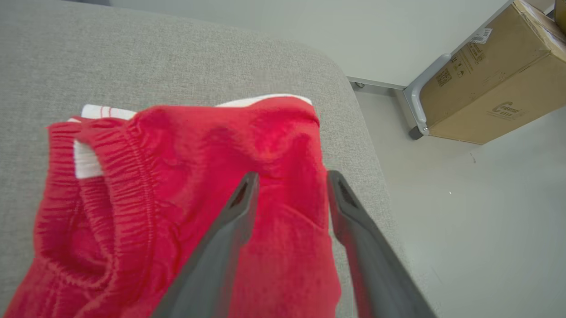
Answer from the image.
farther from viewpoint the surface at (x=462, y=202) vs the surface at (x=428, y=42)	The surface at (x=462, y=202)
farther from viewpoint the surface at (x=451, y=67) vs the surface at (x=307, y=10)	The surface at (x=451, y=67)
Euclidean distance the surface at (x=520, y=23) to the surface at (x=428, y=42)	8.6 inches
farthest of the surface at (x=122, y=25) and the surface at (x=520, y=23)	The surface at (x=520, y=23)
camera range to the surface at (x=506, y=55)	22.4 inches
